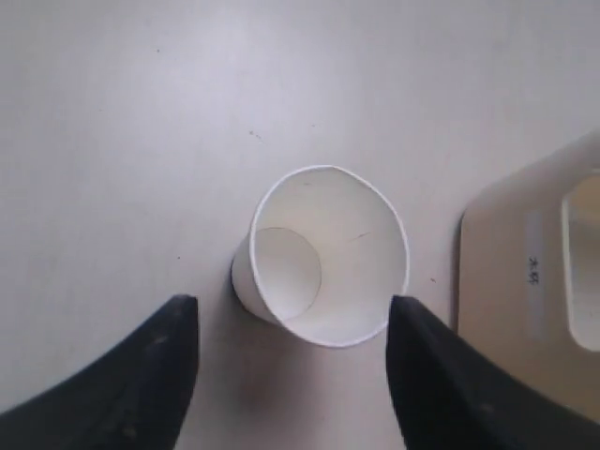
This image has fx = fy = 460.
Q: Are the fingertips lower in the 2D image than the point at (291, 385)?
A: No
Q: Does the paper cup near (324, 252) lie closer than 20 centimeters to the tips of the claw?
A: Yes
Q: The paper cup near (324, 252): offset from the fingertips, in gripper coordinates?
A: 1.7 centimeters right, 4.6 centimeters down and 13.8 centimeters forward
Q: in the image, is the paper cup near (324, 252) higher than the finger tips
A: Yes
